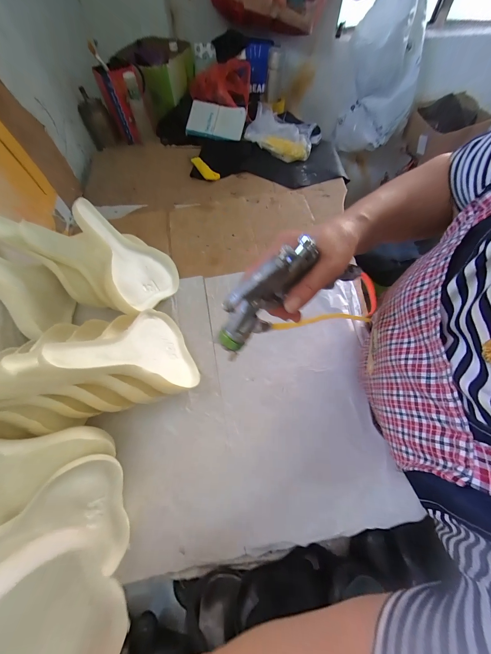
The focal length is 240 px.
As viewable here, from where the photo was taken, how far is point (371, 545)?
42.3 cm

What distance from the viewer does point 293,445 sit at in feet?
1.64

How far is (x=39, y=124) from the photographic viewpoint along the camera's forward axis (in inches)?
24.28

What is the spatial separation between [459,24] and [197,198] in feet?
5.46

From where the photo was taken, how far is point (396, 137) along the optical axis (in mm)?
1418

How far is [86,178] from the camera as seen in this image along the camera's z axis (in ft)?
2.79

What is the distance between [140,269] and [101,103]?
74.2 cm

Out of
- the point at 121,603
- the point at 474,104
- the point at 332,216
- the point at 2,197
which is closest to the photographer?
the point at 121,603

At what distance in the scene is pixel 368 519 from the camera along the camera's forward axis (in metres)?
0.44

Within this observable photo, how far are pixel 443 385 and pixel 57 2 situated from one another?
123.9 centimetres

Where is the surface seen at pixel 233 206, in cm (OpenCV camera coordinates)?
(-3.7, -36.7, 74.3)

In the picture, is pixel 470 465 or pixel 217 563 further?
pixel 217 563

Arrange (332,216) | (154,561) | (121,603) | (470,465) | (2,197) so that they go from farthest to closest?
(332,216), (2,197), (154,561), (121,603), (470,465)

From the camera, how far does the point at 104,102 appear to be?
2.723 feet

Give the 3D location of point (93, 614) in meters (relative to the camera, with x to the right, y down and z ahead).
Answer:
(-0.170, 0.321, 0.271)

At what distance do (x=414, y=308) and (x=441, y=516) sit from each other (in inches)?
7.32

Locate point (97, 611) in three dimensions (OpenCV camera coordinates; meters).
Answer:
(-0.167, 0.320, 0.273)

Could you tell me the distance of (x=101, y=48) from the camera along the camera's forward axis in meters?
0.94

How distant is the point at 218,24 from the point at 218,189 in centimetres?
92.1

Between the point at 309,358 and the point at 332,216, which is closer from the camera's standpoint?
the point at 309,358

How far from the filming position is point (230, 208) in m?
0.74

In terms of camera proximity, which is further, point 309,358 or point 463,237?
point 309,358

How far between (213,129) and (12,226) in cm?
76.8
